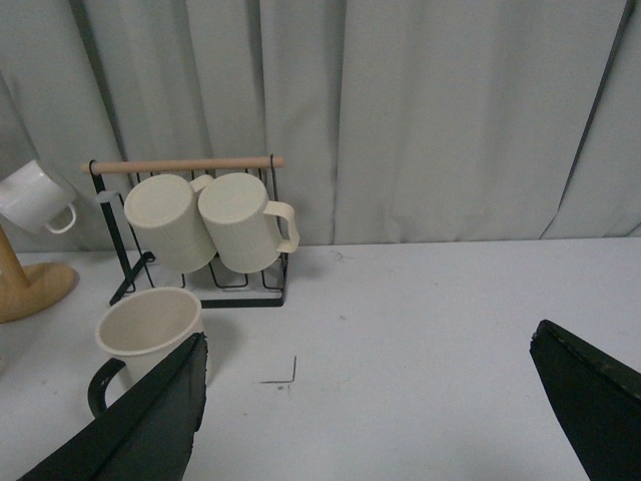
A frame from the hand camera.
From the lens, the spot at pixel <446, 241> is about 64.5 cm away.
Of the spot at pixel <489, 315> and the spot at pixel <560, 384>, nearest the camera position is the spot at pixel <560, 384>.
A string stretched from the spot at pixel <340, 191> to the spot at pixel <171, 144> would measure 23.5 cm.
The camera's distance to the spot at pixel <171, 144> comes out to 52.3 cm.
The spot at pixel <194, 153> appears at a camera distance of 53.8 cm.
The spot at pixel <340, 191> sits 57.1 cm from the camera.
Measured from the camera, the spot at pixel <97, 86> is 49.3 cm away.
